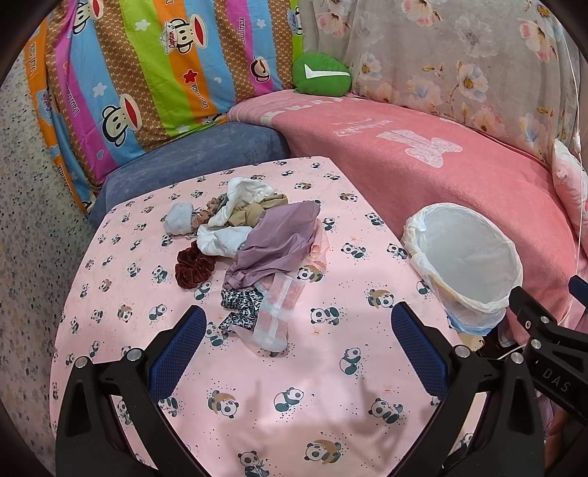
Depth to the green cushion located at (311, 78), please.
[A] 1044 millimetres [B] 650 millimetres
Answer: A
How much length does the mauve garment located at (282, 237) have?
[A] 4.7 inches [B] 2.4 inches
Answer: A
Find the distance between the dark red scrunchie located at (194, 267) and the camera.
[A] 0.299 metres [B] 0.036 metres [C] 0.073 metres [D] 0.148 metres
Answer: A
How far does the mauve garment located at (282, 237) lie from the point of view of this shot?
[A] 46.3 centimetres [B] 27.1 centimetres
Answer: B
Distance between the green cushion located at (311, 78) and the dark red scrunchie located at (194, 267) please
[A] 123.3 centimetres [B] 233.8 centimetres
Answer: A
